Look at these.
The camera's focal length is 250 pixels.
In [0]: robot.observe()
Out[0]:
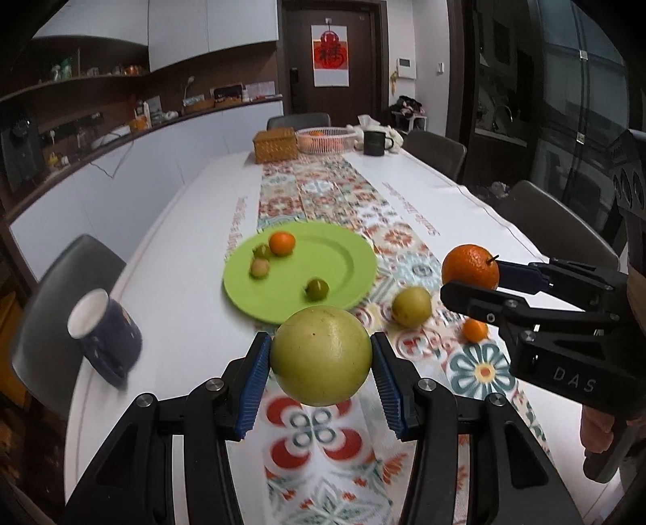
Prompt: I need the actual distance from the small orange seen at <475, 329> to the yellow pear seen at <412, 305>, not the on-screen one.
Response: Best guess: 8.6 cm.

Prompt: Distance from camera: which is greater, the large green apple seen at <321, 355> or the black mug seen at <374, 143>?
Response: The black mug.

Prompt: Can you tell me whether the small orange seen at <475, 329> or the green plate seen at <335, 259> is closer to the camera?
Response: Looks like the small orange.

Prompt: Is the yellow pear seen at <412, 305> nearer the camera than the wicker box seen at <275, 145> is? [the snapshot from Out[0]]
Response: Yep.

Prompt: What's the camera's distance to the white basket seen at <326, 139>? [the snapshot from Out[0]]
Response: About 83.1 cm.

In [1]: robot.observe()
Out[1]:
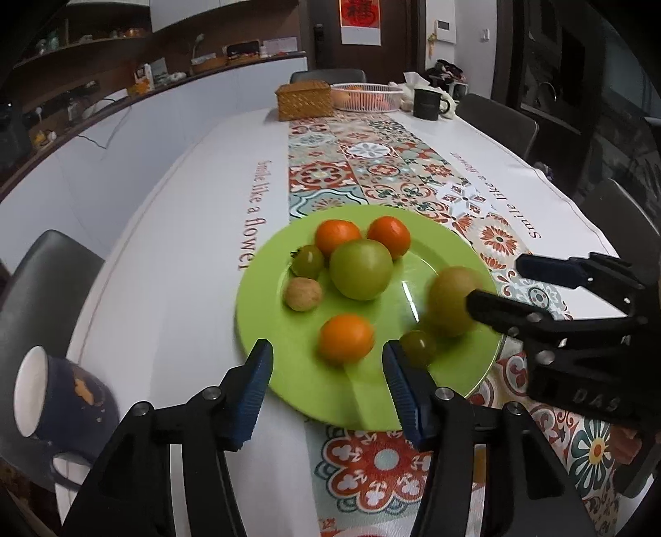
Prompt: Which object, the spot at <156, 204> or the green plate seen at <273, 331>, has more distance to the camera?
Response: The spot at <156, 204>, I'd say.

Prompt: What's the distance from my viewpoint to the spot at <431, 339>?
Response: The spot at <431, 339> sits about 15.7 cm away.

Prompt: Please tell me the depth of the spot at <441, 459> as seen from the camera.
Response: I'd estimate 4.8 cm.

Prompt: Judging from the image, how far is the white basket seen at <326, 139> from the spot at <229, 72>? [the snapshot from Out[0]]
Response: I get 151.3 cm.

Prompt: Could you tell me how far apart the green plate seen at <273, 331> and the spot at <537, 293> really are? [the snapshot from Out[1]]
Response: approx 26.5 cm

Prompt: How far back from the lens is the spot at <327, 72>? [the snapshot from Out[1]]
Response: 89.5 cm or so.

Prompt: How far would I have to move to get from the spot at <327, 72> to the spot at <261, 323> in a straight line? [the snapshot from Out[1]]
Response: Straight line: 123.3 cm.

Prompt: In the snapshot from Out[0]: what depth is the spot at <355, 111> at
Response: Close to 201.7 cm.

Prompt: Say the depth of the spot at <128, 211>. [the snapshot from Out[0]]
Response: I'd say 97.0 cm.

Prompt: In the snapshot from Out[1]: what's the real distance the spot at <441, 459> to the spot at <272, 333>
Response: Best guess: 14.8 cm.

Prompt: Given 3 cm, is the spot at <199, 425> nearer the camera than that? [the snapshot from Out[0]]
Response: Nope.

